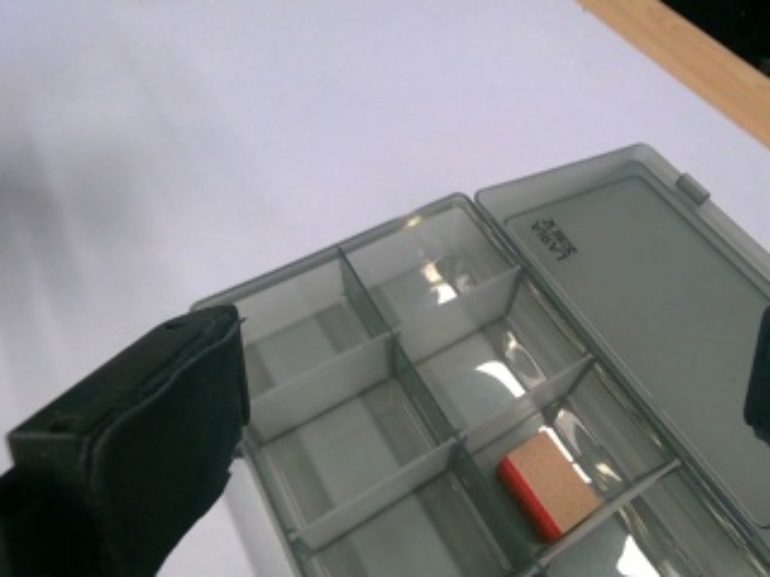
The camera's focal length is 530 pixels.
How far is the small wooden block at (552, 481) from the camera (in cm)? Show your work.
True size ~ 2.4 cm
Edge pixels: (521, 505), (571, 467)
Size in pixels = sqrt((571 - 521)**2 + (505 - 467)**2) = 63 px
Distance from the camera = focal length * true size / size in pixels = 530 * 2.4 / 63 = 20.2 cm
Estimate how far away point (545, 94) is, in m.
0.355
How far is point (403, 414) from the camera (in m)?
0.228
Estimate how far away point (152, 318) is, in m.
0.245
